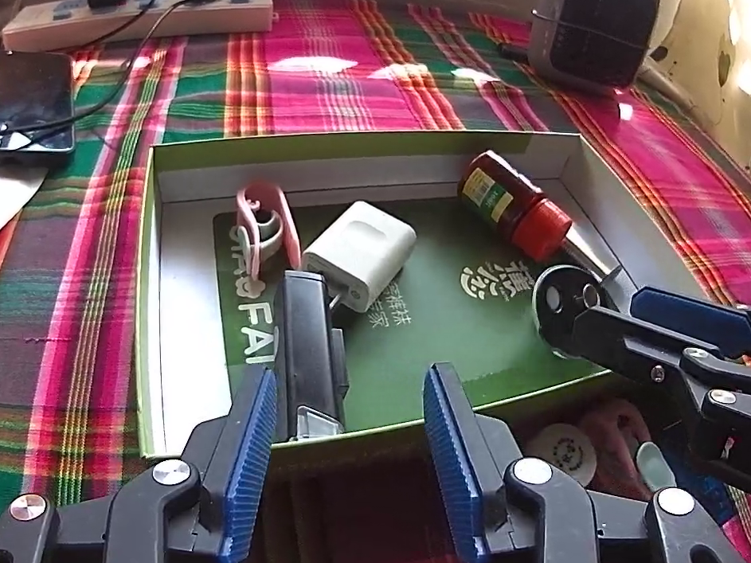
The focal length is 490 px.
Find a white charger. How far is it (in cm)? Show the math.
Pixel: (361, 254)
Endpoints: (330, 224), (389, 283)
Size in pixels = √((389 − 330)² + (283 − 224)²) = 83 px
Physical size ≈ 3.5 cm
Distance = focal length × physical size ÷ size in pixels = 490 × 3.5 ÷ 83 = 20.7 cm
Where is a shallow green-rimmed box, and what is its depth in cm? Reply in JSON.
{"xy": [146, 283], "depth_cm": 16.6}
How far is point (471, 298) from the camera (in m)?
0.215
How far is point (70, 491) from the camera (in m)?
0.134
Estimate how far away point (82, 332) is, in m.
0.178
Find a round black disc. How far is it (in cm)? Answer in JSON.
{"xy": [567, 303], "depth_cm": 19.3}
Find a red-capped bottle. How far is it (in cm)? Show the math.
Pixel: (511, 202)
Endpoints: (467, 169), (562, 247)
Size in pixels = √((562 − 467)² + (247 − 169)²) = 123 px
Physical size ≈ 6.1 cm
Distance = focal length × physical size ÷ size in pixels = 490 × 6.1 ÷ 123 = 24.3 cm
